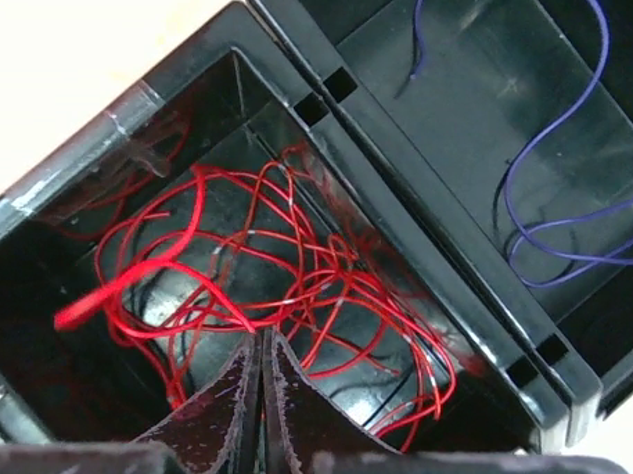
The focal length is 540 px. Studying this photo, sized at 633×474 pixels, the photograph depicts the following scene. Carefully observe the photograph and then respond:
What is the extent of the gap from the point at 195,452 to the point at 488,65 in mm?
203

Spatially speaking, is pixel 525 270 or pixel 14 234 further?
pixel 525 270

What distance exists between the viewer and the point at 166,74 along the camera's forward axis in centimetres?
14.0

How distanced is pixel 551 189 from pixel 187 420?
19.1 centimetres

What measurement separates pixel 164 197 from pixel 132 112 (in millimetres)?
68

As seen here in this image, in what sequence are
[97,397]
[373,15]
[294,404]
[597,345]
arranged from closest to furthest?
1. [294,404]
2. [97,397]
3. [597,345]
4. [373,15]

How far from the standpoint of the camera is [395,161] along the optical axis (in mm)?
144

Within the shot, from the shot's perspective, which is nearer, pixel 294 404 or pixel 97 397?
pixel 294 404

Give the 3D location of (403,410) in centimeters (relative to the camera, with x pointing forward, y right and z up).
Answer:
(21.9, 3.5, -7.1)

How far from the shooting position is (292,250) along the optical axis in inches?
8.53

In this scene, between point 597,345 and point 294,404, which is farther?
point 597,345

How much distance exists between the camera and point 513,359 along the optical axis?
146 mm

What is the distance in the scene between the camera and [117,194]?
172 mm

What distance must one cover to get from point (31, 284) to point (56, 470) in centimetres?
17.0

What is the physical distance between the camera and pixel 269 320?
0.684ft

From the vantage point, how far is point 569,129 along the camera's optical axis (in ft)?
0.753

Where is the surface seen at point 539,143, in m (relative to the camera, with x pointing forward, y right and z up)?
(0.229, 0.090, 0.038)

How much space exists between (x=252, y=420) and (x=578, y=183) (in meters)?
0.191

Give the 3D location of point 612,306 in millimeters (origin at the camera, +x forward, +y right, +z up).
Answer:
(218, 116, -28)

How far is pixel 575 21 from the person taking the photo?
21.9 cm

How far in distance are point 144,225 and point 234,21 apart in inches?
3.87

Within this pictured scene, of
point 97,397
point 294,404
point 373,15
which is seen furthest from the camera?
point 373,15

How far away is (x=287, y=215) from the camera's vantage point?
8.50 inches
